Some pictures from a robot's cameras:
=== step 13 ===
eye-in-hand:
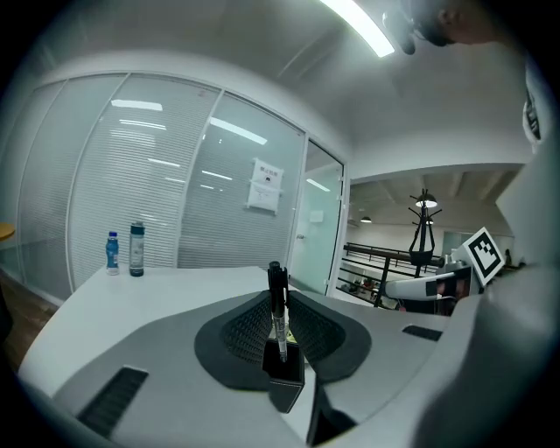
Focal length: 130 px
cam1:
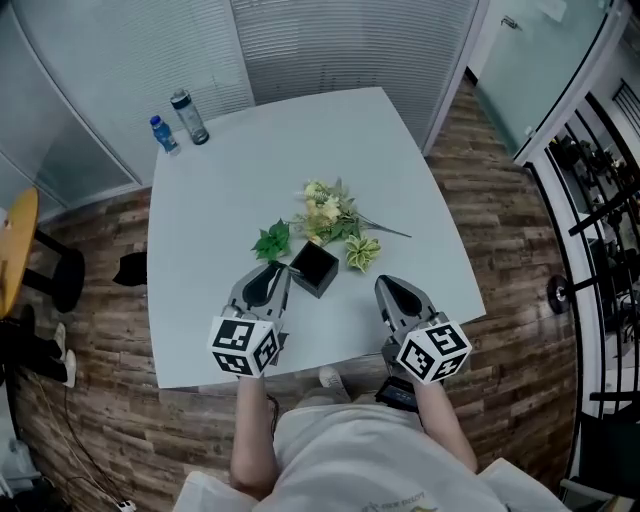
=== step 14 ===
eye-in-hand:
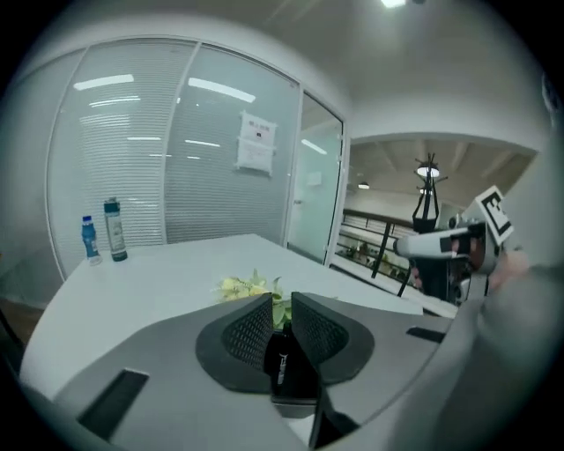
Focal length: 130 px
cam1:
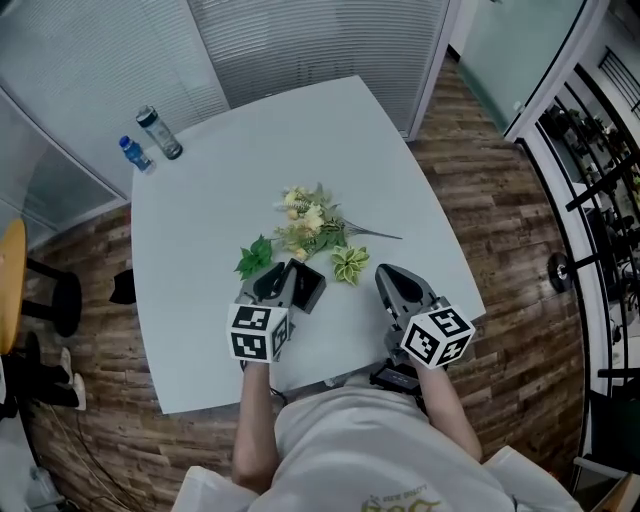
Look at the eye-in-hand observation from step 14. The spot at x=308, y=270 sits 0.53 meters from the camera.
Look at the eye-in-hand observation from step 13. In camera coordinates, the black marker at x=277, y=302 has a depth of 0.10 meters.
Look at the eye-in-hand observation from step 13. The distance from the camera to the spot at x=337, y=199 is 2.05 meters.
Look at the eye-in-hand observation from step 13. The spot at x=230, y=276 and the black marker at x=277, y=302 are 0.75 meters apart.
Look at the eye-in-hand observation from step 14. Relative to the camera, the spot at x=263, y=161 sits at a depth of 1.10 meters.
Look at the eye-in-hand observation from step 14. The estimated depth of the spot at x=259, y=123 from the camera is 0.98 meters.
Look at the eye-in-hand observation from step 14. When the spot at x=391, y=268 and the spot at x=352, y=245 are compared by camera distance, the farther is the spot at x=352, y=245.
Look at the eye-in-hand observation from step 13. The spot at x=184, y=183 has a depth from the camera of 0.89 meters.
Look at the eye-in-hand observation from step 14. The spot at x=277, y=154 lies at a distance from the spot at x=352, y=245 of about 1.99 meters.
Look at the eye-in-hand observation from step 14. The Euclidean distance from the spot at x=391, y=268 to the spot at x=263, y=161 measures 2.20 meters.
